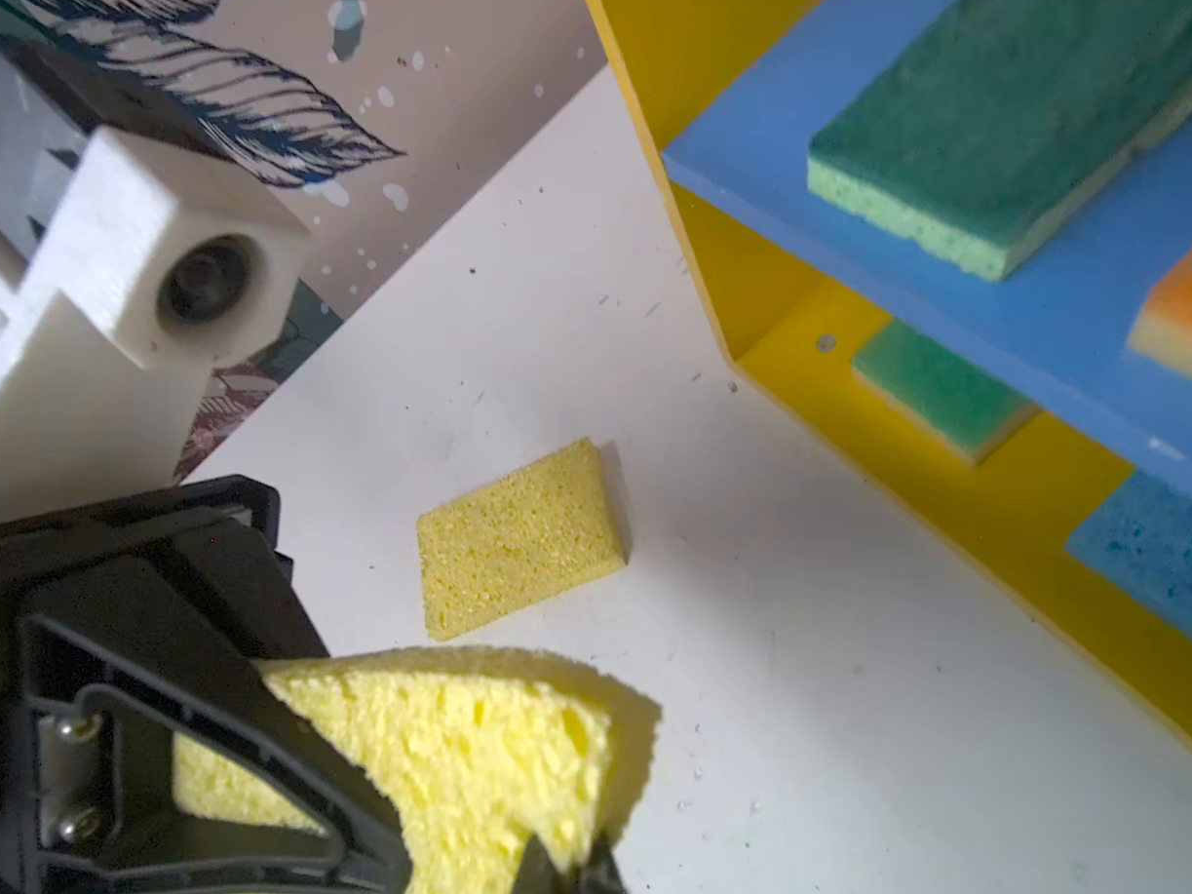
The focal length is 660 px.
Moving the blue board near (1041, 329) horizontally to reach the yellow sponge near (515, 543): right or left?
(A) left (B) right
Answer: (A) left
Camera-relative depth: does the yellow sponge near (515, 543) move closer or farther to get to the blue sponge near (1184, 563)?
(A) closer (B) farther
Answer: (A) closer
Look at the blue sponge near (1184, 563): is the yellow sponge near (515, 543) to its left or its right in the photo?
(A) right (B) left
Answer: (B) left
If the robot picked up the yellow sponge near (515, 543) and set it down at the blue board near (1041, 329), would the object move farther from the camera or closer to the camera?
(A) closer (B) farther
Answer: (A) closer
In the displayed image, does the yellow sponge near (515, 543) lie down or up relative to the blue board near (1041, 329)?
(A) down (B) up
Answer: (A) down
